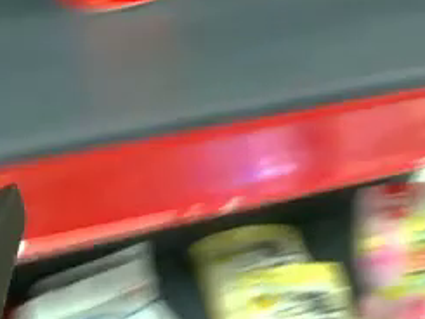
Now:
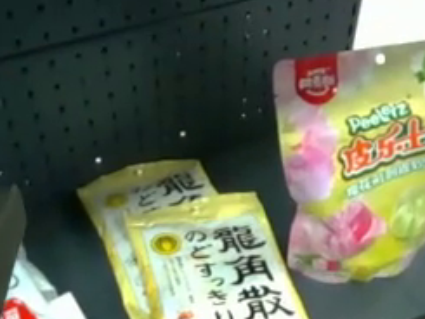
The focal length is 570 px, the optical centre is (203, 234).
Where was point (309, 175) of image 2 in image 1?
[382, 268]
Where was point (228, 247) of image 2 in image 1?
[312, 308]
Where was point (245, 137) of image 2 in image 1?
[332, 213]
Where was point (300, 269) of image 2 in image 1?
out of view
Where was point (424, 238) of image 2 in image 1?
out of view
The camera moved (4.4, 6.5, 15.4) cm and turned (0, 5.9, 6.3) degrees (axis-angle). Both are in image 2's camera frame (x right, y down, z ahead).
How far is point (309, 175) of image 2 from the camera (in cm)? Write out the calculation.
In image 1: (382, 268)
Lens distortion: small
With the camera's turn undone = (382, 268) rotated by (0, -5.9, -6.3) degrees = (322, 251)
Parallax in y = 251 - 175 = 76 px
Pixels from centre = 251 - 234 = 17 px
Depth = (focal length * move down - pixels from centre * move ahead) / parallax = (570 * 6.5 - 17 * 15.4) / 76 = (3705 - 261.8) / 76 = 3443.2 / 76 = 45.3 cm
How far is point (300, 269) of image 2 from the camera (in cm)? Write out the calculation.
In image 1: out of view, so can't triangulate
Estimated depth: about 52.4 cm
